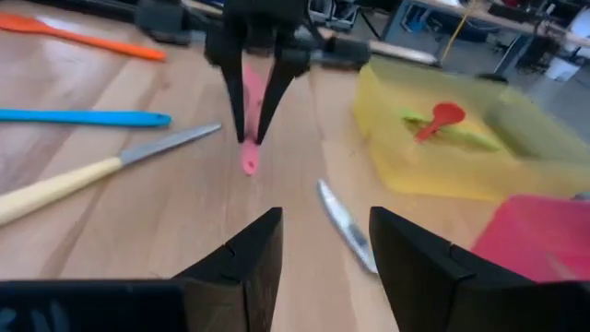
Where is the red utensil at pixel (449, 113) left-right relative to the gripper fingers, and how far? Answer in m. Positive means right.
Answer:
0.200
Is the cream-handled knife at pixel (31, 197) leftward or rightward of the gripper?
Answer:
left
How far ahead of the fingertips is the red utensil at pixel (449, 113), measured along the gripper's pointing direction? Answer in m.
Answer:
0.316
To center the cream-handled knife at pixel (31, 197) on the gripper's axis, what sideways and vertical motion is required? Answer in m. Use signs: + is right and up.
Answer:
-0.188, -0.033
